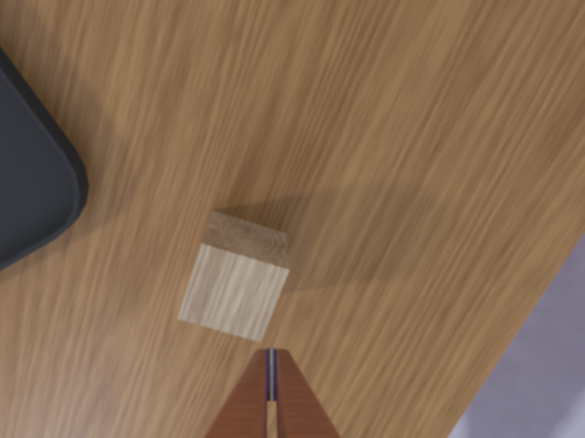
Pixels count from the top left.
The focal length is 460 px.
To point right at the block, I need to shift 1.5 centimeters left and 0.0 centimeters up.
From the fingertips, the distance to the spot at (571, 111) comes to 17.7 centimeters.
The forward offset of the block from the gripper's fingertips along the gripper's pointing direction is 5.0 centimeters.
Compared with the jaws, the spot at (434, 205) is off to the right.
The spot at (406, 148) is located 11.9 centimeters from the end effector's fingertips.
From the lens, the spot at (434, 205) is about 22.7 centimeters away.
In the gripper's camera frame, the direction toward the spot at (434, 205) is up.
